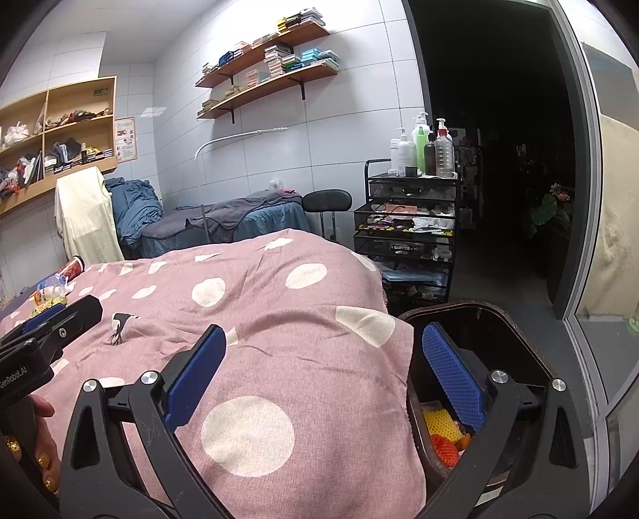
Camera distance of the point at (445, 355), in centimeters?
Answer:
8.6 centimeters
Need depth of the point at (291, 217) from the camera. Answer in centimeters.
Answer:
135.6 centimeters
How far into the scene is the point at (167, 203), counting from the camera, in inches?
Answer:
102.5 inches
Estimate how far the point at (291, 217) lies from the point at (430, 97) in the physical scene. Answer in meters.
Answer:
1.033 meters
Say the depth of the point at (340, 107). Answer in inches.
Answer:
49.8 inches
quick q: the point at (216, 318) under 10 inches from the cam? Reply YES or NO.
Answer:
NO
